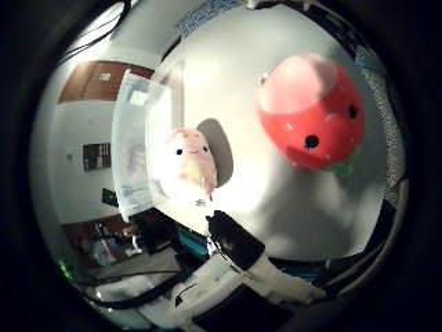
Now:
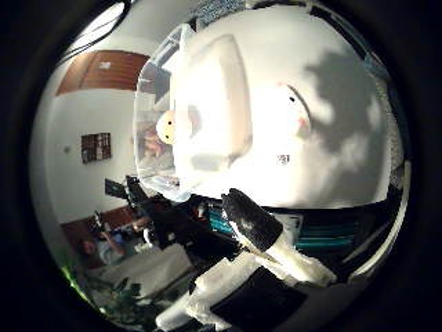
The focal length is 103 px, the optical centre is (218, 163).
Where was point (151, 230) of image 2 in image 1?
[138, 237]
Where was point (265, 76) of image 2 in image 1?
[196, 110]
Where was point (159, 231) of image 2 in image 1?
[147, 239]
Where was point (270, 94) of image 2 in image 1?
[163, 149]
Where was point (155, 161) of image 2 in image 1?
[131, 181]
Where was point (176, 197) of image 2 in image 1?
[124, 218]
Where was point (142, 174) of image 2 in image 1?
[118, 194]
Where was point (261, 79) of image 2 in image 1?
[193, 114]
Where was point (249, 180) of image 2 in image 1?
[189, 210]
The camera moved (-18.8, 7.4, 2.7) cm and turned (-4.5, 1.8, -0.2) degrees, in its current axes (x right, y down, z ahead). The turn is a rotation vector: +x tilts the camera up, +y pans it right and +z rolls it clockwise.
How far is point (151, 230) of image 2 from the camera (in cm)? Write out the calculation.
Match in image 1: (138, 237)
Lens distortion: too large to triangulate
Depth ≈ 61.8 cm
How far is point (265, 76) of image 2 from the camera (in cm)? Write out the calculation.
Match in image 1: (196, 110)
Lens distortion: too large to triangulate
Depth ≈ 20.6 cm
